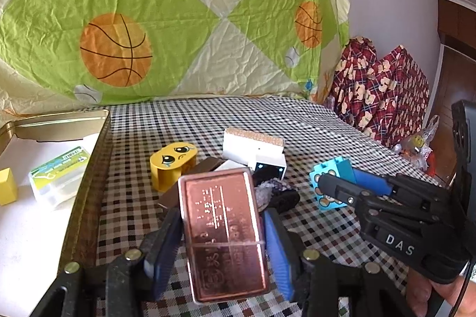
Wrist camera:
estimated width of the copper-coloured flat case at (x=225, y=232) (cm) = 4.1
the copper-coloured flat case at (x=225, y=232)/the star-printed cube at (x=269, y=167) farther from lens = star-printed cube
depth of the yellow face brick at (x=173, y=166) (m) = 0.207
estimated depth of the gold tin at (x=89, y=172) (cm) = 15.3
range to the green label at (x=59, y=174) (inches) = 6.4
